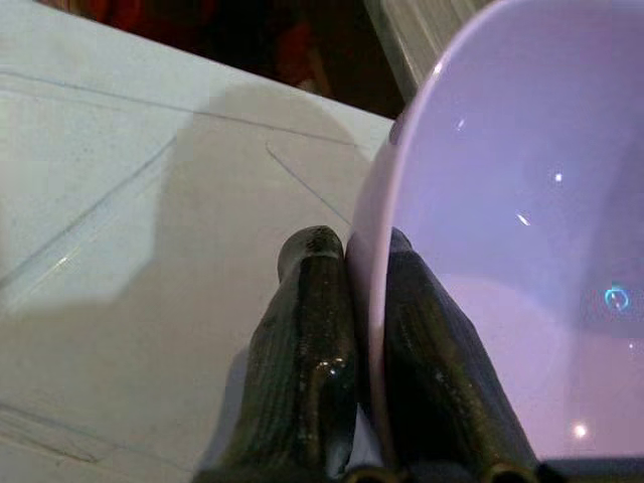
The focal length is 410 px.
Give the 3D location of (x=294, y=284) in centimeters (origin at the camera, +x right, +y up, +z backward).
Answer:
(-0.5, -0.8, -6.9)

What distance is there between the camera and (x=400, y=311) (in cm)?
6.3

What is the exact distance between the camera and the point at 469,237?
0.129m

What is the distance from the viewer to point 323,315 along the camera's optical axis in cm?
6.2

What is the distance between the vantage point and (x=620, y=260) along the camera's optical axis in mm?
145

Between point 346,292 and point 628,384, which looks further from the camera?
point 628,384

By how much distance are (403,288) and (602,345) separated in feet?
0.386

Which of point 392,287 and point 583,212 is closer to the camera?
point 392,287

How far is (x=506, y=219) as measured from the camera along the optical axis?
135 mm

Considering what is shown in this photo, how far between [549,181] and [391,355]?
0.347 feet

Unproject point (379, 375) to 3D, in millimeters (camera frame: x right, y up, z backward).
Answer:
(9, -22, -63)

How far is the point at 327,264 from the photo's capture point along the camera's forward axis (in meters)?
0.072

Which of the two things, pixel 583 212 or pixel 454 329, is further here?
pixel 583 212

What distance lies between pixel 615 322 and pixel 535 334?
29 mm

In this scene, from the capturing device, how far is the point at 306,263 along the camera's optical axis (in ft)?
0.240

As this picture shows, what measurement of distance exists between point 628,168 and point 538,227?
0.035 metres

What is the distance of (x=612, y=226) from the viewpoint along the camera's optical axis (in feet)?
0.472

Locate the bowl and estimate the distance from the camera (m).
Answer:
[503, 252], 0.137 m
